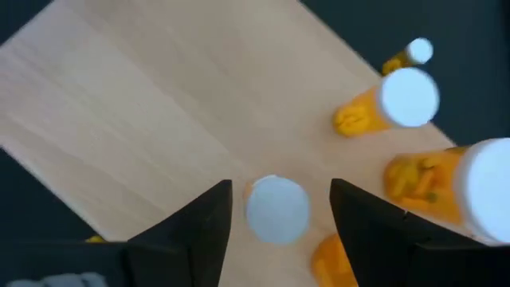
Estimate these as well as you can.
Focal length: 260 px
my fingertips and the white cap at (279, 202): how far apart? The Euclidean distance from the gripper fingertips to the white cap at (279, 202) is 0.008 m.
